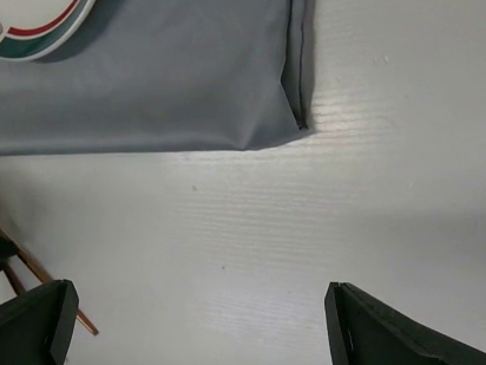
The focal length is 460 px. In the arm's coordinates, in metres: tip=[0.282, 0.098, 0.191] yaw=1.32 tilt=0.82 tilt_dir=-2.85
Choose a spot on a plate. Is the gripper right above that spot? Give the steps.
Plate: at (19, 4)
Spot straight below the gripper: (339, 215)
Gap right in the picture ≈ -0.267 m
Gap up in the picture ≈ 0.159 m
Picture right, in the arm's axes = (cos(yaw), sin(yaw)) = (cos(1.32), sin(1.32)) = (0.248, 0.969)
Picture up, in the arm's axes = (-sin(yaw), cos(yaw)) = (-0.969, 0.248)
Move = gap right × picture right + gap up × picture up = -0.267 × (0.248, 0.969) + 0.159 × (-0.969, 0.248) = (-0.220, -0.219) m
Target = tip + move = (0.282, 0.098) + (-0.220, -0.219) = (0.062, -0.121) m
Length of the move = √((-0.220)² + (-0.219)²) = 0.310 m
Lined up (within 0.02 m)? 0.310 ≥ 0.02, so no
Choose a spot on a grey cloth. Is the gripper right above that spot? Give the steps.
Grey cloth: at (189, 57)
Spot straight below the gripper: (339, 215)
Gap right in the picture ≈ -0.107 m
Gap up in the picture ≈ 0.105 m
Picture right, in the arm's axes = (cos(yaw), sin(yaw)) = (cos(1.32), sin(1.32)) = (0.248, 0.969)
Picture up, in the arm's axes = (-sin(yaw), cos(yaw)) = (-0.969, 0.248)
Move = gap right × picture right + gap up × picture up = -0.107 × (0.248, 0.969) + 0.105 × (-0.969, 0.248) = (-0.128, -0.078) m
Target = tip + move = (0.282, 0.098) + (-0.128, -0.078) = (0.154, 0.020) m
Length of the move = √((-0.128)² + (-0.078)²) = 0.150 m
Lined up (within 0.02 m)? 0.150 ≥ 0.02, so no
